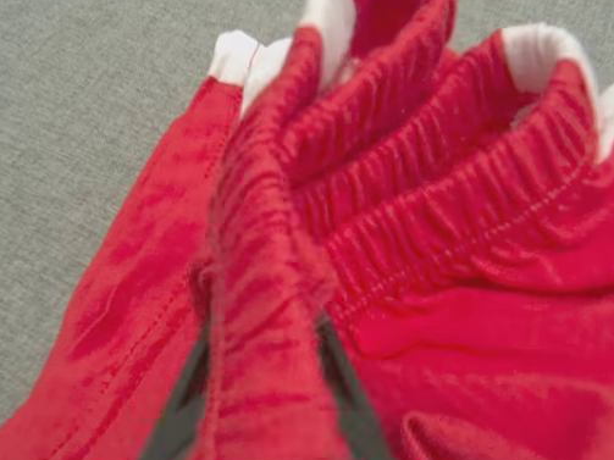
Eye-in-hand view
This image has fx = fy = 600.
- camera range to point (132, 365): 12 cm.
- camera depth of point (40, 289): 14 cm.
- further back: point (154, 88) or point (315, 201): Point (154, 88).
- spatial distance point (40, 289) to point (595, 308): 12 cm.
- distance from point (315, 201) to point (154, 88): 7 cm.
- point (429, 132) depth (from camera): 13 cm.
